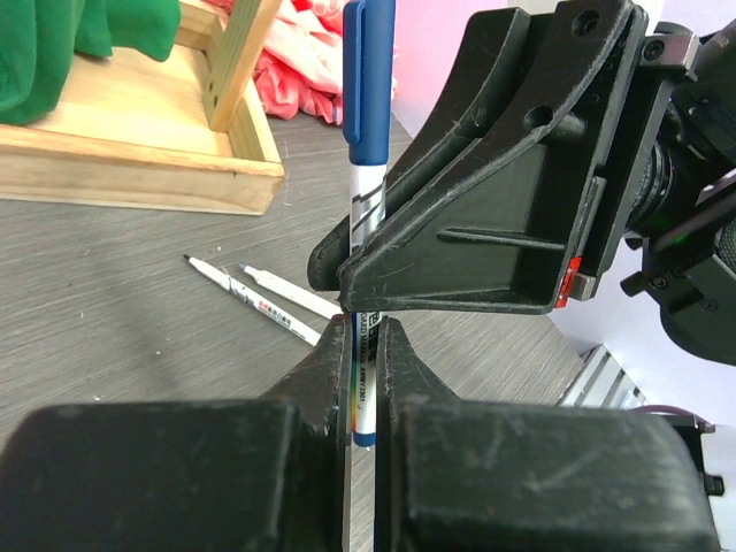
viewer distance to the spot at pixel <301, 100>: 0.500 meters
viewer distance to the spot at pixel <393, 347>: 0.114 meters
viewer distance to the spot at pixel <327, 68>: 0.474 meters
viewer distance to the spot at pixel <64, 52>: 0.284 meters
viewer distance to the spot at pixel <202, 209>: 0.373 meters
